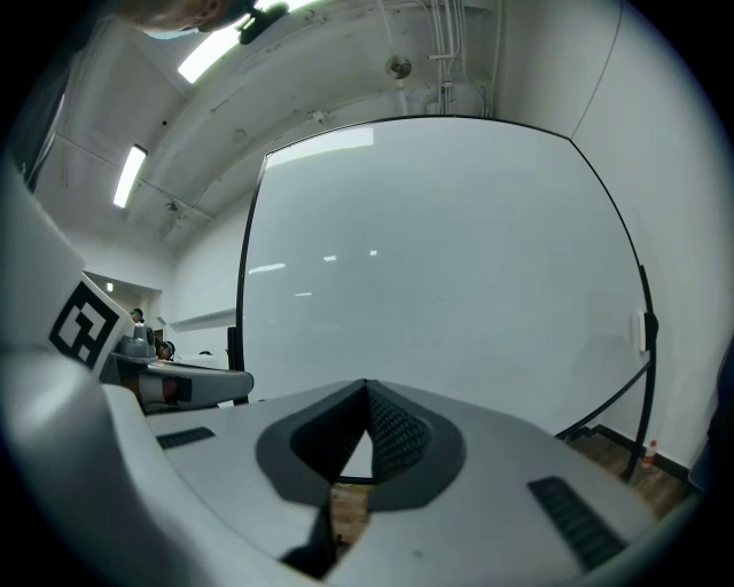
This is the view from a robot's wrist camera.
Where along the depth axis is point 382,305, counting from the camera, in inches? Looks like 10.9 in.
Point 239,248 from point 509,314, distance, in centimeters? They're about 222.0 cm apart.
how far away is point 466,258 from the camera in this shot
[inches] The camera is 10.1 in from point 466,258.
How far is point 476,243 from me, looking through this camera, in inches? Estimated at 10.3 in.
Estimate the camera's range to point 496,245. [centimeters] Close to 26.0 cm.
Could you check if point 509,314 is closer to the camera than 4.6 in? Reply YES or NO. NO.
